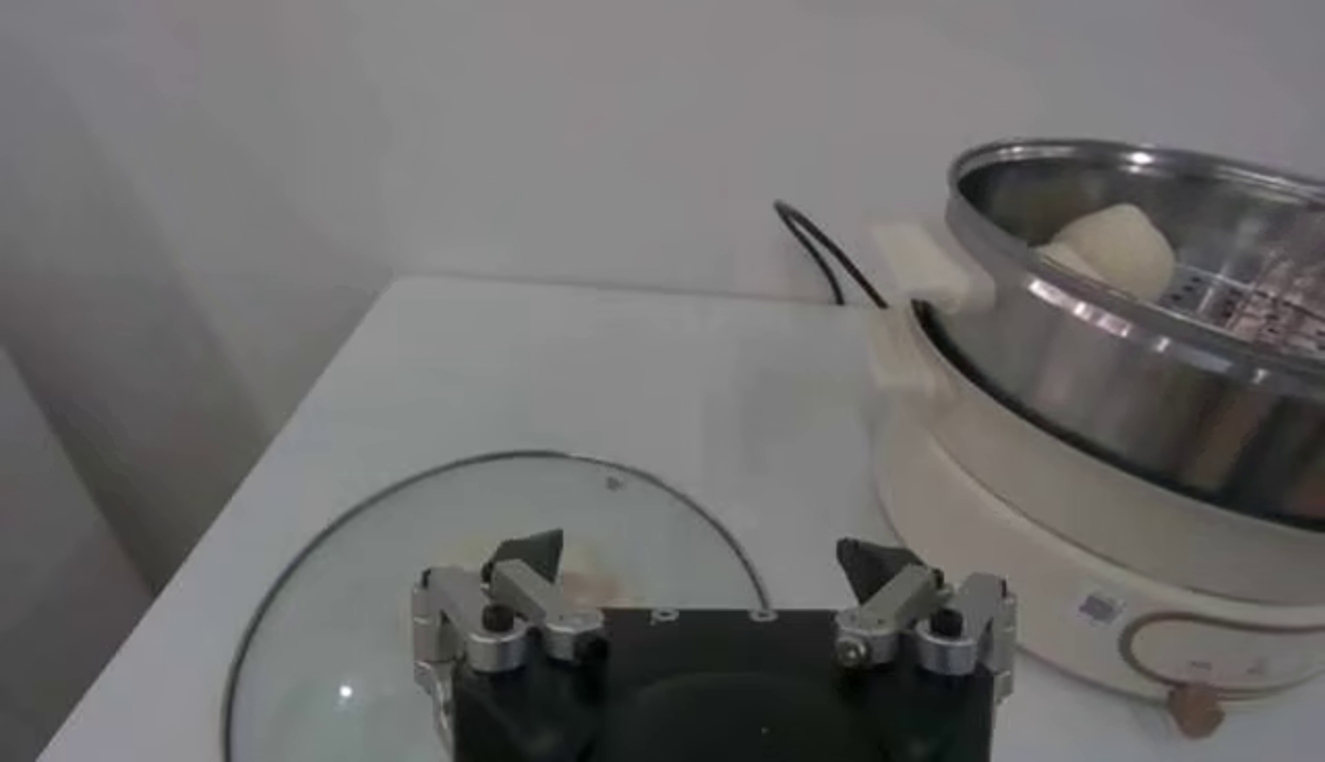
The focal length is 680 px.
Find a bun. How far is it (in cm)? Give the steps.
Pixel: (1108, 247)
Endpoints: (1069, 223), (1175, 270)
Apparent span = √((1175 - 1069)² + (270 - 223)²) = 116 px
True span ≈ 7.0 cm
Distance = focal length × true span / apparent span = 680 × 7.0 / 116 = 41.0 cm
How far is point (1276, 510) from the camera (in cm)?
28.4
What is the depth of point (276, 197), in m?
0.634
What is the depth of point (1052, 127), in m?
0.595
